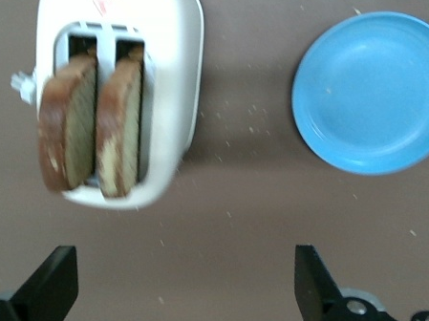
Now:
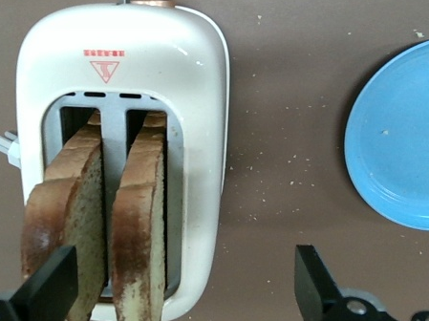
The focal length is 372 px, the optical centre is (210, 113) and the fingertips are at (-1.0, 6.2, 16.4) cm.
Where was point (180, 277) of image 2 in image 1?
[148, 169]
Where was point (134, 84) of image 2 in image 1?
[122, 18]
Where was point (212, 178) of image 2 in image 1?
[175, 93]
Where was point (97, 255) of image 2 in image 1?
[88, 147]
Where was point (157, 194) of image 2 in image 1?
[133, 95]
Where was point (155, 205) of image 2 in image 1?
[130, 99]
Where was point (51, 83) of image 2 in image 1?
[62, 14]
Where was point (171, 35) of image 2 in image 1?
out of view
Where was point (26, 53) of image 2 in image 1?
out of view
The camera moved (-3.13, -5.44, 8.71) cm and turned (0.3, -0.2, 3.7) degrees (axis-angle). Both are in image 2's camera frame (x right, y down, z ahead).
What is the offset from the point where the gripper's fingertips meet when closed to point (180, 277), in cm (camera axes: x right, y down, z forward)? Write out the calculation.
In image 1: (148, 169)
Lens distortion: small
Corrected for the turn = (148, 169) rotated by (-0.3, 0.2, -3.7) degrees = (153, 175)
Shift in y = 175 - 277 = -102 px
Pixels from centre = 175 - 113 = 62 px
Depth = (focal length × move down - pixels from centre × move ahead) / shift = (372 × (-5.44) - 62 × 8.71) / (-102) = (-2023.68 - 540.02) / (-102) = -2563.7 / (-102) = 25.1 cm
Right of the camera ≈ -2.1 cm
Down from the camera ≈ 11.2 cm
From the fingertips = (right, down, depth) - fingertips = (-2.1, 11.2, 25.1) - (-1.0, 6.2, 16.4) = (-1.1, 5.0, 8.7) cm
Would the fingertips close on that exact spot? no
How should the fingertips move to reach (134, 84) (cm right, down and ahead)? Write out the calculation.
In image 1: (122, 18)
Lens distortion: small
Corrected for the turn = (122, 18) rotated by (-0.3, 0.2, -3.7) degrees = (118, 26)
Shift in y = 26 - 84 = -58 px
Pixels from centre = 26 - 113 = -87 px
Depth = (focal length × move down - pixels from centre × move ahead) / shift = (372 × (-5.44) - (-87) × 8.71) / (-58) = (-2023.68 - (-757.77)) / (-58) = -1265.91 / (-58) = 21.8 cm
Right of the camera = (x - centre x) × depth / focal length = (134 - 210) × 21.8 / 372 = -4.5 cm
Down from the camera = (y - centre y) × depth / focal length = (84 - 113) × 21.8 / 372 = -1.7 cm
From the fingertips = (right, down, depth) - fingertips = (-4.5, -1.7, 21.8) - (-1.0, 6.2, 16.4) = (-3.5, -7.9, 5.4) cm
Would the fingertips close on that exact spot? no
